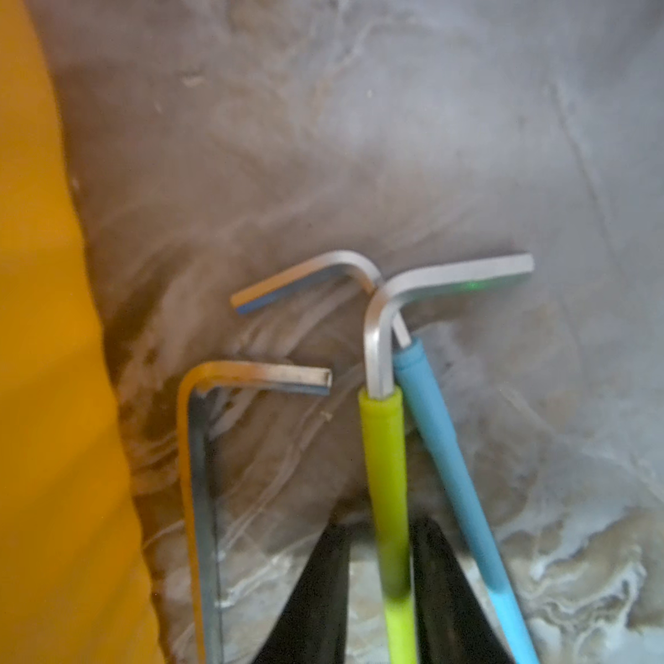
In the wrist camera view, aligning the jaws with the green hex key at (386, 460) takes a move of 0.0 centimeters left and 3.2 centimeters up.
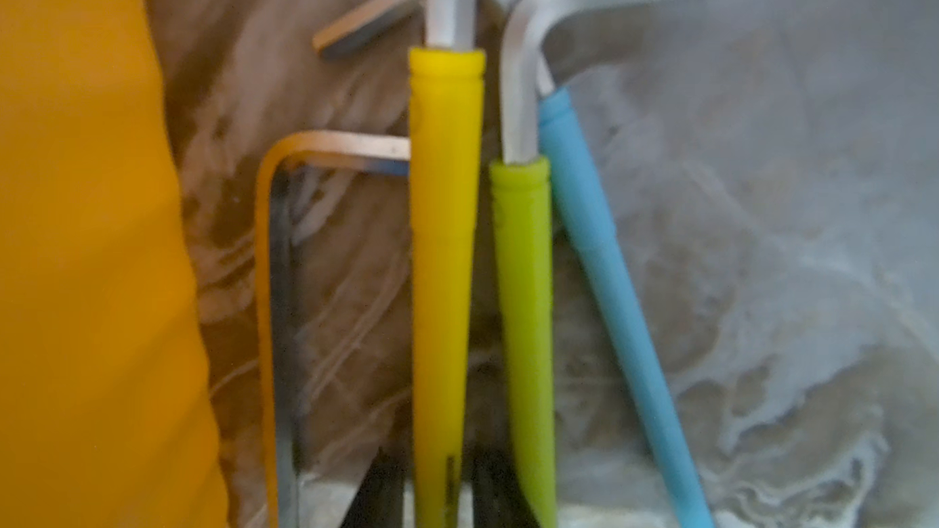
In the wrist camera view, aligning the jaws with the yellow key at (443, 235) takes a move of 0.0 centimeters left and 5.8 centimeters up.
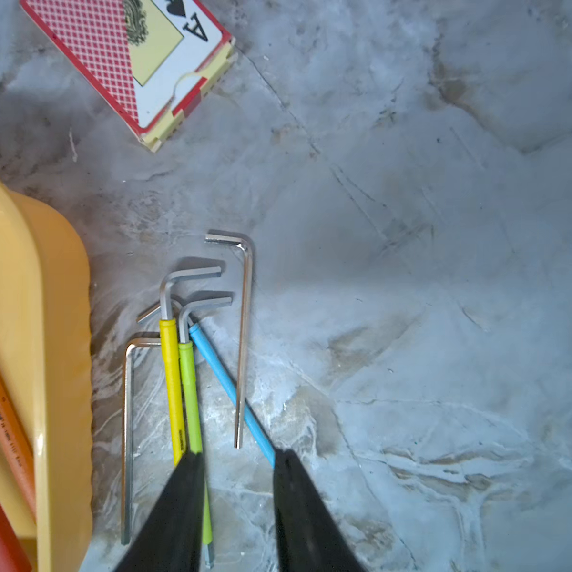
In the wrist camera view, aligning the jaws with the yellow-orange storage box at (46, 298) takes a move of 8.2 centimeters left and 2.3 centimeters up.
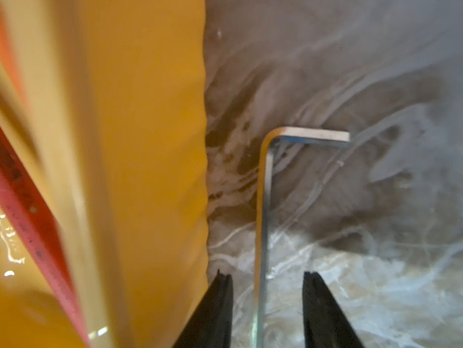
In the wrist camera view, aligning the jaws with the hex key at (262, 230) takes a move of 0.4 centimeters left and 0.5 centimeters up.
